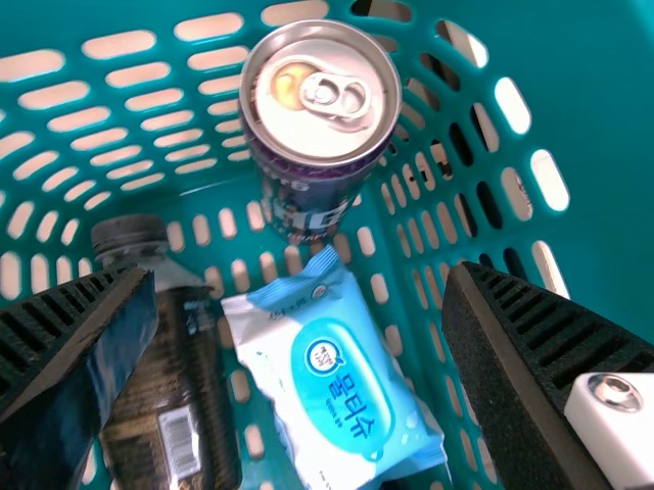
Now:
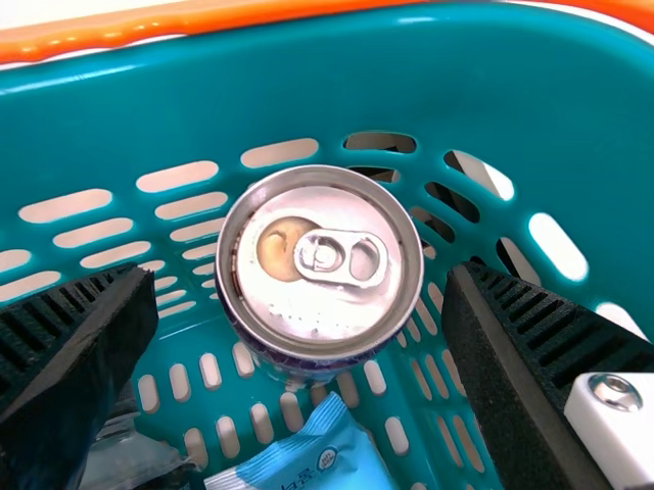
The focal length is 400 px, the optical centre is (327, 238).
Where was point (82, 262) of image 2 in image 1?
[127, 103]
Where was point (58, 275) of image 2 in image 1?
[108, 112]
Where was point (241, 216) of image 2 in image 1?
[260, 59]
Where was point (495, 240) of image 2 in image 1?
[469, 106]
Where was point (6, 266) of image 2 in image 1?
[67, 98]
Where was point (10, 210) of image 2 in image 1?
[76, 42]
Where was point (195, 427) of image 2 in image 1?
[214, 266]
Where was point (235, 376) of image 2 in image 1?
[248, 230]
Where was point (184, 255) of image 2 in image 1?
[209, 109]
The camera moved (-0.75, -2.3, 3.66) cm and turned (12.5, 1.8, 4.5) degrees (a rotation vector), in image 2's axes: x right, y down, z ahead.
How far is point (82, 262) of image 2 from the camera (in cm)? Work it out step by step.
Same point in image 1: (127, 103)
Lens distortion: small
Corrected for the turn = (127, 103) rotated by (-12.5, -1.8, -4.5) degrees = (114, 209)
Disparity in y = 209 - 262 = -53 px
Pixels from centre = 209 - 238 = -29 px
Depth = (focal length * move down - pixels from centre * move ahead) / disparity = (400 * (-2.3) - (-29) * 3.66) / (-53) = (-920 - (-106.14)) / (-53) = -813.86 / (-53) = 15.4 cm
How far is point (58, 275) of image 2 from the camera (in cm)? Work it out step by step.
Same point in image 1: (108, 112)
Lens distortion: small
Corrected for the turn = (108, 112) rotated by (-12.5, -1.8, -4.5) degrees = (95, 219)
Disparity in y = 219 - 275 = -56 px
Pixels from centre = 219 - 238 = -19 px
Depth = (focal length * move down - pixels from centre * move ahead) / disparity = (400 * (-2.3) - (-19) * 3.66) / (-56) = (-920 - (-69.54)) / (-56) = -850.46 / (-56) = 15.2 cm
